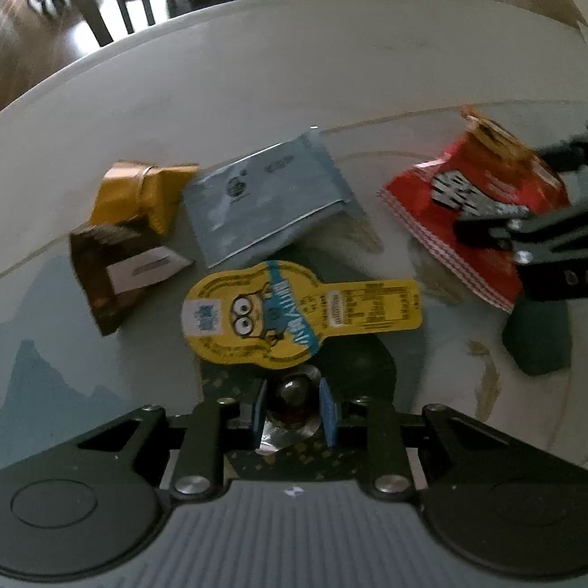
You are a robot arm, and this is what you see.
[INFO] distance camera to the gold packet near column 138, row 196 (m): 0.153
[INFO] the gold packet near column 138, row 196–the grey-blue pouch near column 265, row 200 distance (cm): 6.5
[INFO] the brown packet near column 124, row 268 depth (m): 0.140
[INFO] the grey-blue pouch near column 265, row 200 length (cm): 8.0
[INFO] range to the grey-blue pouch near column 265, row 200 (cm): 16.0
